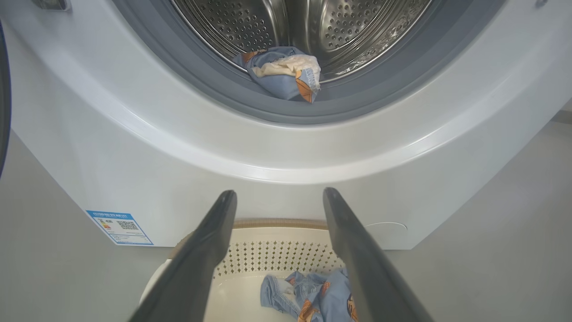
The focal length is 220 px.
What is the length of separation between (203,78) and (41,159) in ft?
0.72

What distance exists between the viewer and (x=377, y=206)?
0.33 metres

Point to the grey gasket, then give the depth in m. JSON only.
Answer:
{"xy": [196, 84], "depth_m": 0.206}

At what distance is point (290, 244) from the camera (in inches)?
14.15

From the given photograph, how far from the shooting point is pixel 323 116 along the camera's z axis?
0.23 metres

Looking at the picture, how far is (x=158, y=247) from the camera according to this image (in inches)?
15.43

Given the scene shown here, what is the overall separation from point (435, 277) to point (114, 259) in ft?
1.96

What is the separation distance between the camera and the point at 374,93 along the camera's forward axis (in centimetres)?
21.5

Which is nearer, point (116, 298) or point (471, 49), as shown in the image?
point (471, 49)

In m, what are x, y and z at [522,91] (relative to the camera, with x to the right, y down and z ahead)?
(0.225, -0.060, 0.199)

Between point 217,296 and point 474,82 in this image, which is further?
point 217,296

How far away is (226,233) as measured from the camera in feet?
0.29

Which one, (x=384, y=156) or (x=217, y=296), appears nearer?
(x=384, y=156)

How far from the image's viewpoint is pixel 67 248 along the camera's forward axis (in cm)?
38.6

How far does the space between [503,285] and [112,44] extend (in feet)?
2.33

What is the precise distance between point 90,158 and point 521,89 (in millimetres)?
448

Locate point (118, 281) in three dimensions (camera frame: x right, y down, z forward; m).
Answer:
(-0.277, 0.211, 0.361)

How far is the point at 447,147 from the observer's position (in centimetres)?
24.6
